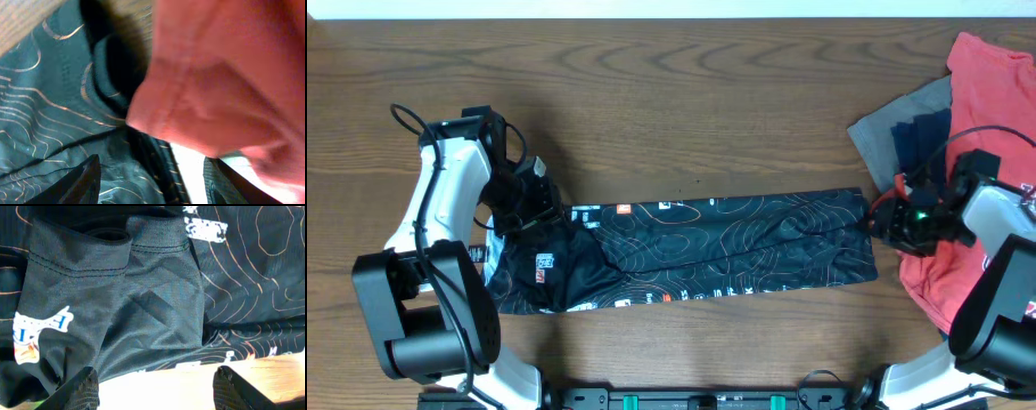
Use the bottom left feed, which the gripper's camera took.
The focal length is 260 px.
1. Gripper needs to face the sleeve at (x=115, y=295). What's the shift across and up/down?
To point right at the sleeve at (x=115, y=295), I need to shift 0.9 in left and 0.1 in up.
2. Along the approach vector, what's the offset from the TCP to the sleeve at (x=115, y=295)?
Looking down the gripper's axis, the fingertips are behind the sleeve at (x=115, y=295) by 2.4 in.
